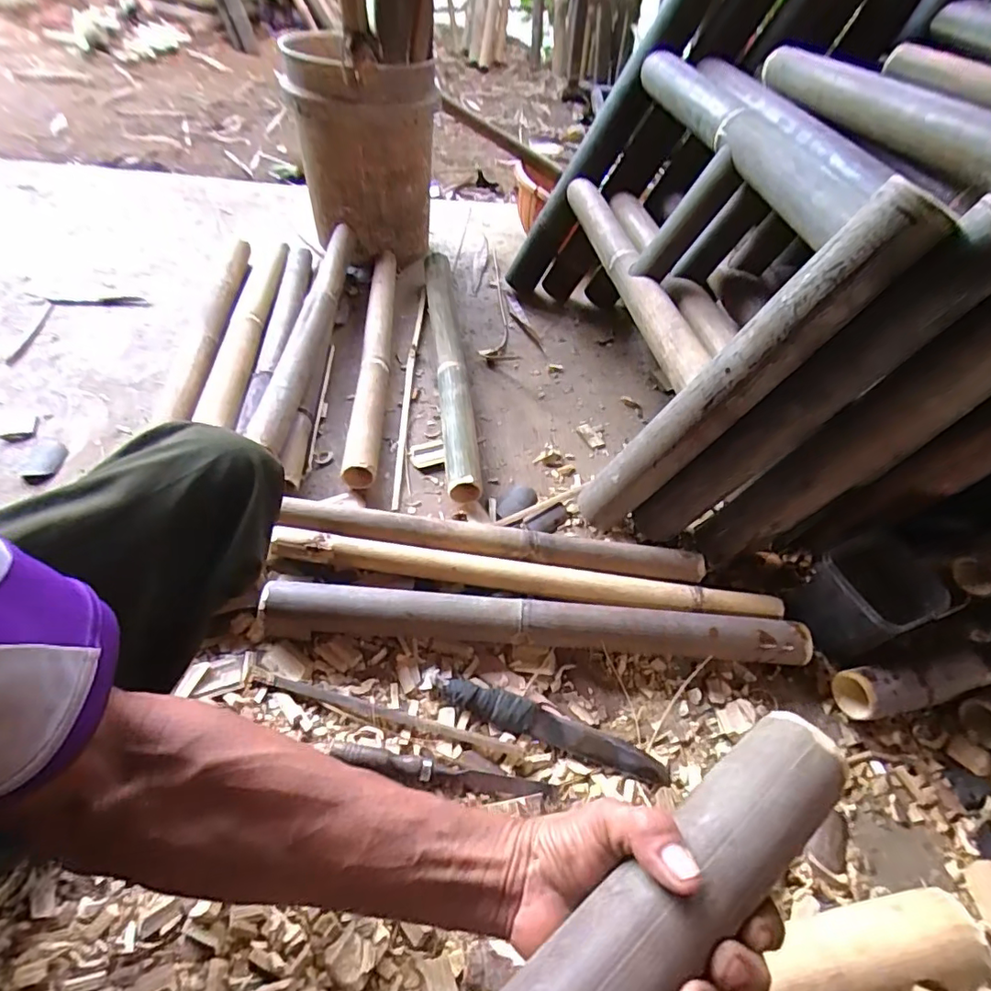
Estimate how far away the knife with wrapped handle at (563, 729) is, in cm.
59.8
